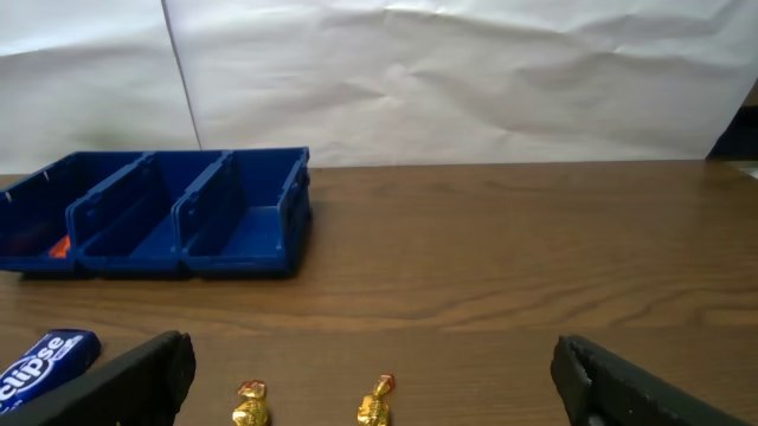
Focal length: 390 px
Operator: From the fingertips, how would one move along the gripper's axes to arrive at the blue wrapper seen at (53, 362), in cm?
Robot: left 23.0, down 14.6, forward 11.3
